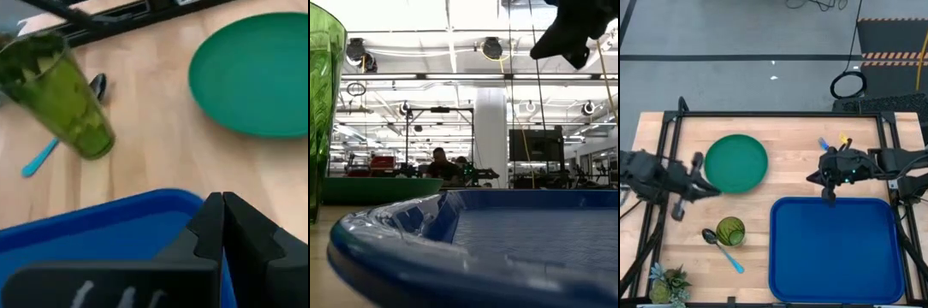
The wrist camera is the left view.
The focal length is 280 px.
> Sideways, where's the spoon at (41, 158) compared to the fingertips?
Left 23.9 centimeters
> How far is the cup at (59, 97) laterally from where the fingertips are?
Left 15.5 centimeters
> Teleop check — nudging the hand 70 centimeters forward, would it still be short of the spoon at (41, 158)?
No
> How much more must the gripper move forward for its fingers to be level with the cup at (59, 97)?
20.2 centimeters
